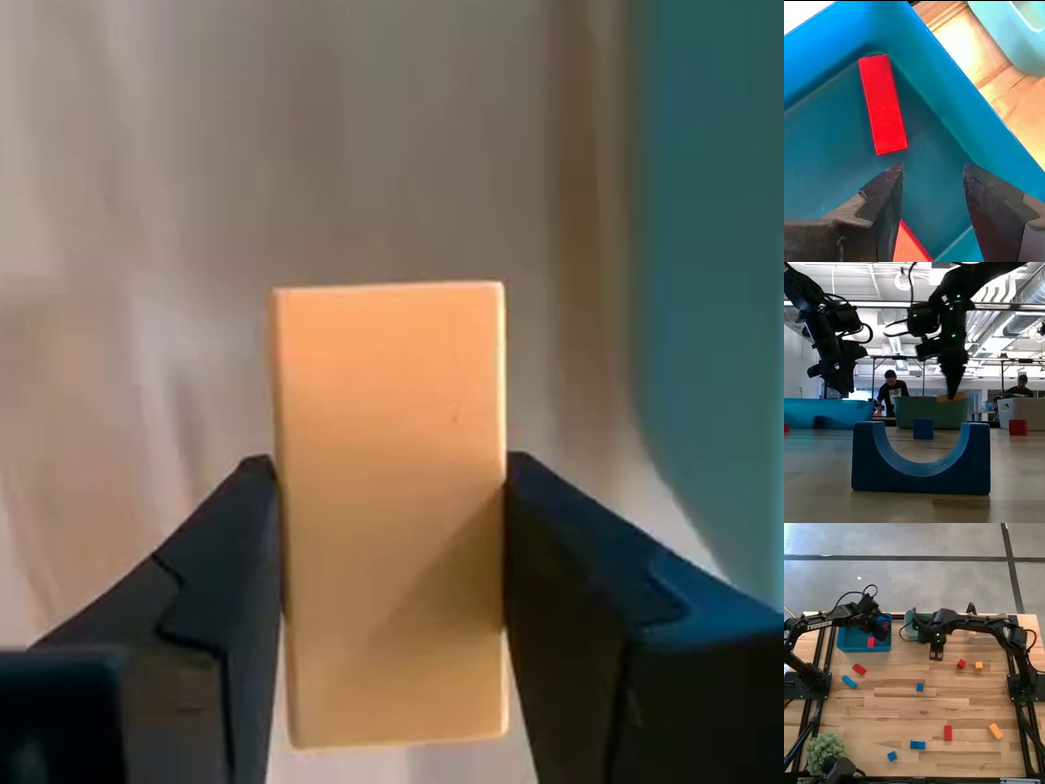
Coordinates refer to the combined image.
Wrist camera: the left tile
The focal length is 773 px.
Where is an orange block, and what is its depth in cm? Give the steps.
Location: (390, 506)
Endpoints: (284, 516), (499, 513)
Size in the image = sqrt((499 - 284)**2 + (516 - 513)**2) = 215 px
True size ~ 2.6 cm
Distance from the camera = focal length * true size / size in the image = 773 * 2.6 / 215 = 9.3 cm
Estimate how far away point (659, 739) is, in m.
0.053
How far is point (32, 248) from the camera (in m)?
0.169
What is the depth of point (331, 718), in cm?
9.4
